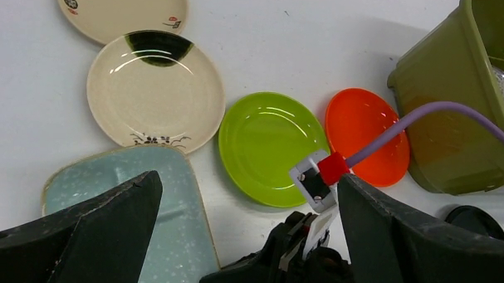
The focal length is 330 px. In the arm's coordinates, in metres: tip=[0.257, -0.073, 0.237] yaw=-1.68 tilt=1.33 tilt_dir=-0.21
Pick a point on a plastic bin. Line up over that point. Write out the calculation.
Plastic bin: pixel (458, 158)
Where the gripper would land: (174, 238)
Gap right in the image: about 0.331 m
Gap up in the image: about 0.109 m
Image right, in the arm's axes = (cos(yaw), sin(yaw)) = (cos(-1.68), sin(-1.68)) = (-0.109, -0.994)
Image up, in the arm's axes = (-sin(yaw), cos(yaw)) = (0.994, -0.109)
Move = gap right * image right + gap up * image up = 0.331 * (-0.109, -0.994) + 0.109 * (0.994, -0.109) = (0.072, -0.341) m
Goal = tip + move = (0.257, -0.073) + (0.072, -0.341) = (0.329, -0.414) m
Length of the move = sqrt(0.072^2 + (-0.341)^2) = 0.349 m
Lined up to begin with (within 0.02 m)? 0.349 >= 0.02, so no
